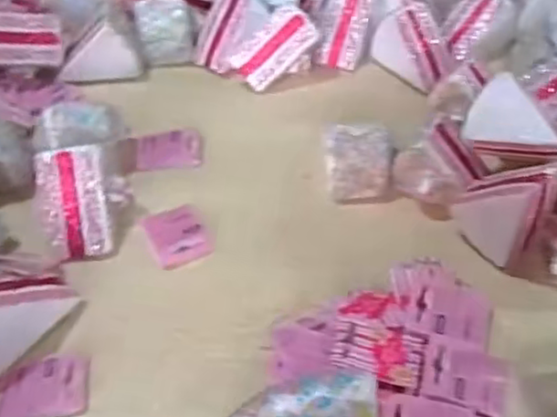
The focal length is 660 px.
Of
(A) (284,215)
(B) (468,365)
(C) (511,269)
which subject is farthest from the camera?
(A) (284,215)

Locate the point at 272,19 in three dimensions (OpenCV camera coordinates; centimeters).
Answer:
(-0.5, -19.0, 66.4)

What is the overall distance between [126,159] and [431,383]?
0.324 m

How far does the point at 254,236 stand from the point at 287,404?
0.976 ft

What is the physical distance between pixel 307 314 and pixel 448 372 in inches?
4.25

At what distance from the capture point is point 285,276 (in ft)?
1.722

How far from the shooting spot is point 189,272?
517mm

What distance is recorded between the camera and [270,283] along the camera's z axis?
1.701ft

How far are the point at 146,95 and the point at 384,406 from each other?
0.389m

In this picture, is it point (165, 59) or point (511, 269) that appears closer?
point (511, 269)

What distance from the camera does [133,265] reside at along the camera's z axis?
51.7 cm

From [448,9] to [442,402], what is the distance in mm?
481

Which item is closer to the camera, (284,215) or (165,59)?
(284,215)

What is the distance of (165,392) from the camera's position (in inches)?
17.69

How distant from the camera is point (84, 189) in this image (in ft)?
1.695

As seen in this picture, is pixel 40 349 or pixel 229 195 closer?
pixel 40 349

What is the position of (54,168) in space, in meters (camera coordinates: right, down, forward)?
(-0.172, -0.031, 0.523)

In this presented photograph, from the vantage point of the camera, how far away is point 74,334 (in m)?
0.479

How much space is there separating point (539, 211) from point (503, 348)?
105 millimetres

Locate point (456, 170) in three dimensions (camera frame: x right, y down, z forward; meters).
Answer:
(0.148, -0.032, 0.539)

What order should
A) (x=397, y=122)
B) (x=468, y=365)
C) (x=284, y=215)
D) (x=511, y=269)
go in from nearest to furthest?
(x=468, y=365) < (x=511, y=269) < (x=284, y=215) < (x=397, y=122)

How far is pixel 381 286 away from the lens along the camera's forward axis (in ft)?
1.652

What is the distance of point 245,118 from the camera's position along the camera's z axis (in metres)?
0.644
